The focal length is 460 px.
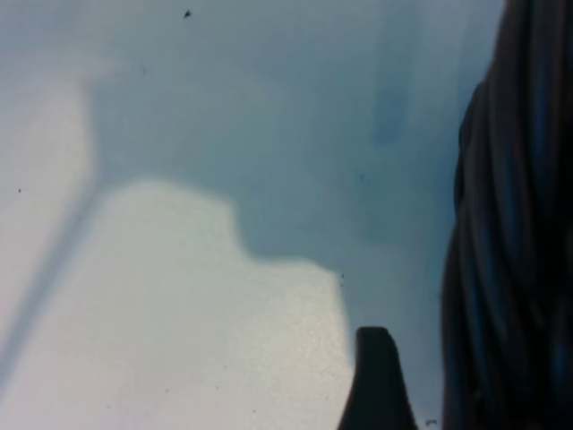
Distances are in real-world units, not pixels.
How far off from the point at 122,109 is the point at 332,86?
0.222 feet

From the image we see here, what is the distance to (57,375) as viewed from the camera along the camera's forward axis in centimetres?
17.1

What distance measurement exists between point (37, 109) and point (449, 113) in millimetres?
132

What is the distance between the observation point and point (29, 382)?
172mm

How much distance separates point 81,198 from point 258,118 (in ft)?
0.215

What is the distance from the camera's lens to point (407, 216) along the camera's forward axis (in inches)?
6.09

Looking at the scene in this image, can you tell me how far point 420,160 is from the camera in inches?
5.93

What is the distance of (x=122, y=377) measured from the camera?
0.559ft

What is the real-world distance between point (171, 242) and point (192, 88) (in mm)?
52

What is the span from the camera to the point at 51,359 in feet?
0.556

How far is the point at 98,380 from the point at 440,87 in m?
0.157

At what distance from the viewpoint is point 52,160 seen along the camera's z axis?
153 mm

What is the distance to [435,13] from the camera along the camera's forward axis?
5.54 inches

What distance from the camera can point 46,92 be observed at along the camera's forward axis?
0.148 m

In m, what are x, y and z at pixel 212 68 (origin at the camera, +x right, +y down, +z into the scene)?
(-0.025, -0.042, 0.146)

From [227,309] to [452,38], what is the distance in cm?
11.5

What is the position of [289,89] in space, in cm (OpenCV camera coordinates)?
(-0.1, -3.6, 14.6)

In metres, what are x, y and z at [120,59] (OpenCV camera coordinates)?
(-0.054, -0.045, 0.146)
